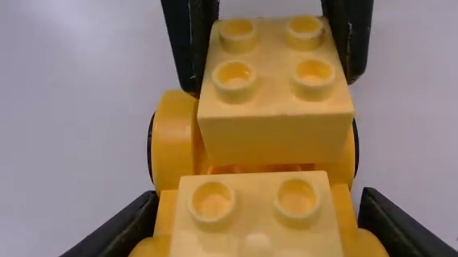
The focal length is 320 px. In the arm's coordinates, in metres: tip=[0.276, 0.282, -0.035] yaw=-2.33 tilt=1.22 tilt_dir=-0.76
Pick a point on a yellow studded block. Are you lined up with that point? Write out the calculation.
Yellow studded block: at (258, 218)
Going straight down, the gripper lands at: (261, 208)
Offset right in the image ~ 0.000 m
Offset up in the image ~ -0.018 m
Image right, in the arm's axes = (cos(yaw), sin(yaw)) = (cos(-2.33), sin(-2.33)) = (-0.688, -0.725)
Image up, in the arm's axes = (-sin(yaw), cos(yaw)) = (0.725, -0.688)
Move = offset right * image right + offset up * image up = 0.000 * (-0.688, -0.725) + (-0.018) * (0.725, -0.688) = (-0.013, 0.012) m
Target = tip + move = (0.276, 0.282) + (-0.013, 0.012) = (0.263, 0.294) m
Length of the move = sqrt((-0.013)**2 + 0.012**2) = 0.018 m
Lined up (within 0.02 m)? 0.018 < 0.02, so yes
